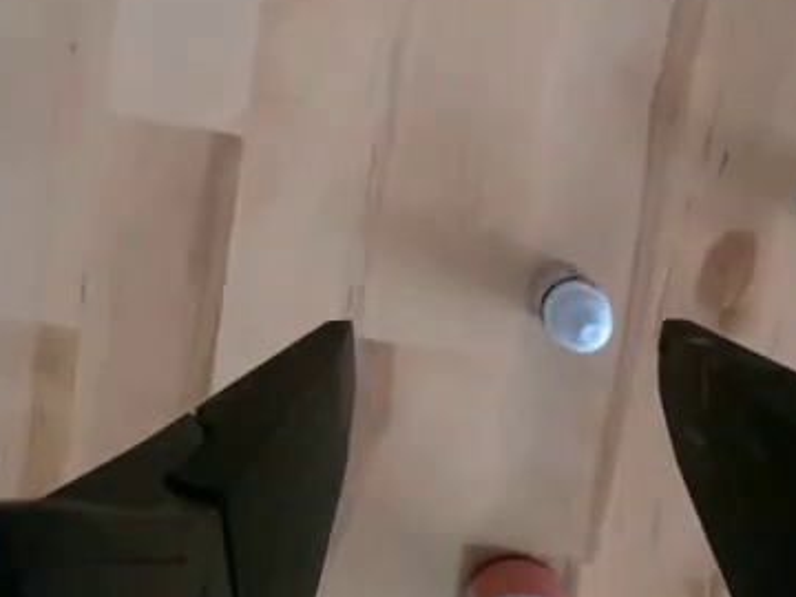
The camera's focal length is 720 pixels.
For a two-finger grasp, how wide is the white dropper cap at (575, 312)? Around 1.8 cm
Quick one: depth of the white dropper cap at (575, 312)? Around 18.7 cm
